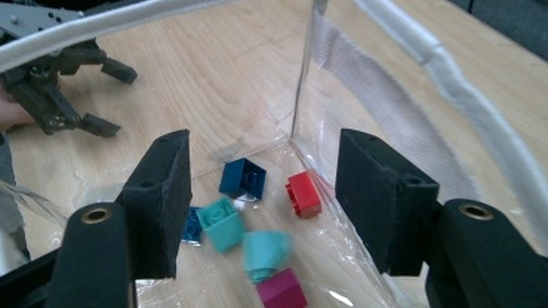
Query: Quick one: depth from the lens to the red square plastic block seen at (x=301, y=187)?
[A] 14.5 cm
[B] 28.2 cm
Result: [B]
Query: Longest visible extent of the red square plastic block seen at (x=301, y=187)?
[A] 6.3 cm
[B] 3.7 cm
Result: [B]
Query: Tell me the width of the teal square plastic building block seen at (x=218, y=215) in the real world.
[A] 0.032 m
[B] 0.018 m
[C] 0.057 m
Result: [A]
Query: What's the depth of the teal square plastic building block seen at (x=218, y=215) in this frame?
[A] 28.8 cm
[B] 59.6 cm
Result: [A]
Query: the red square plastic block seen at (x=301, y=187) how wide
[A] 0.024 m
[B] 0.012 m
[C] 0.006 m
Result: [A]
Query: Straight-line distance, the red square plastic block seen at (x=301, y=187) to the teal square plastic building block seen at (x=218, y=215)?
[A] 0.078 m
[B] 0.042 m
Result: [A]
